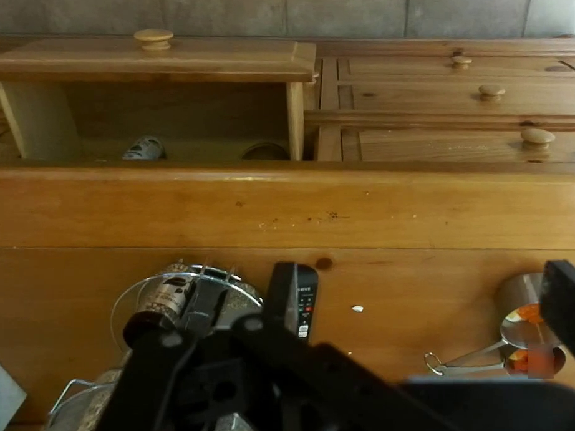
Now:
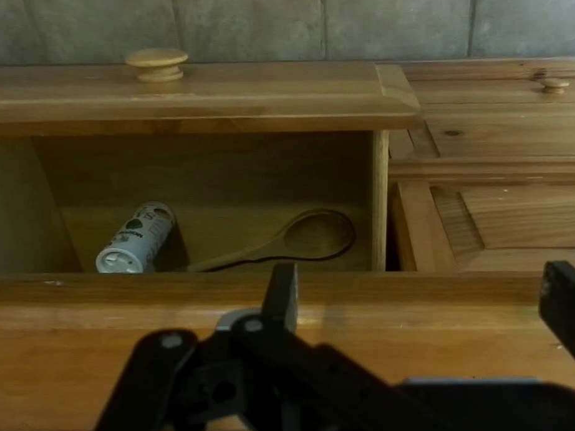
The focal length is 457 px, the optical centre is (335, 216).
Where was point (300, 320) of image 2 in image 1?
[235, 178]
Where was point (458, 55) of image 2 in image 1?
[395, 35]
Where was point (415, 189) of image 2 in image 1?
[330, 130]
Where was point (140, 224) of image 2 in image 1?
[140, 148]
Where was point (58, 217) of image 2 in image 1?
[80, 145]
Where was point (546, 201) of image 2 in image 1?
[413, 138]
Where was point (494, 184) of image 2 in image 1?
[384, 127]
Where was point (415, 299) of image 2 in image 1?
[295, 168]
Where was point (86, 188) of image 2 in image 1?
[101, 124]
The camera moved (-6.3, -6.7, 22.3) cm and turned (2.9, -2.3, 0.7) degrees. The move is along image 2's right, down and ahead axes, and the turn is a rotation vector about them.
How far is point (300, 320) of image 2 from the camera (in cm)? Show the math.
In image 1: (235, 178)
Lens distortion: small
Without the rotation = (235, 178) rotated by (-2.9, 2.3, -0.7) degrees = (254, 203)
Disparity in y = 203 − 320 = -117 px
Pixels from centre = 203 − 216 = -13 px
Depth = (focal length × move down − pixels from centre × move ahead) ÷ disparity = (457 × (-6.7) − (-13) × 22.3) ÷ (-117) = (-3061.9 − (-289.9)) ÷ (-117) = -2772 ÷ (-117) = 23.7 cm
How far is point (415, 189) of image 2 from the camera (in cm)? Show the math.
In image 1: (330, 130)
Lens distortion: small
Without the rotation = (330, 130) rotated by (-2.9, 2.3, -0.7) degrees = (347, 154)
Disparity in x = 347 − 415 = -68 px
Pixels from centre = 347 − 335 = 12 px
Depth = (focal length × move right − pixels from centre × move ahead) ÷ disparity = (457 × (-6.3) − 12 × 22.3) ÷ (-68) = (-2879.1 − 267.6) ÷ (-68) = -3146.7 ÷ (-68) = 46.3 cm
